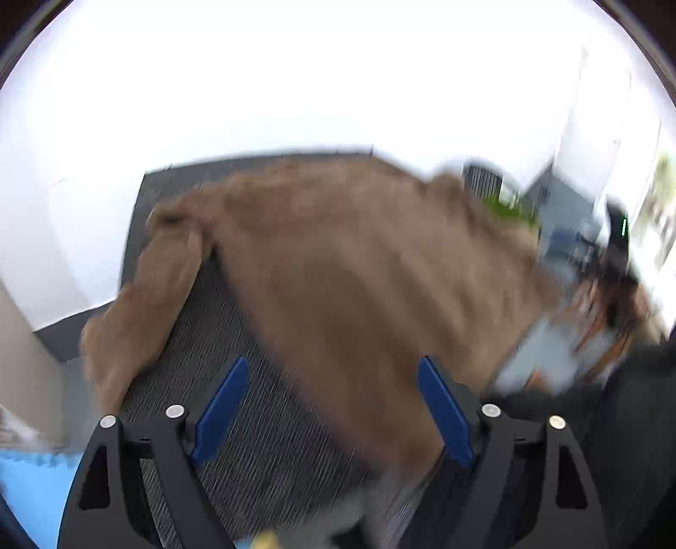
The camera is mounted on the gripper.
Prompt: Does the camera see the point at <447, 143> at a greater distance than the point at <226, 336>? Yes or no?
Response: Yes

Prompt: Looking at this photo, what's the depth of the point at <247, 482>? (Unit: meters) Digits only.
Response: 0.144

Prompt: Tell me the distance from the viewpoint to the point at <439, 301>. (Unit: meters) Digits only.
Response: 0.295

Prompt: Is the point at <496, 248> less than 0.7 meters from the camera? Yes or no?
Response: Yes

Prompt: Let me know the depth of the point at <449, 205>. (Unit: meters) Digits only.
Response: 0.495

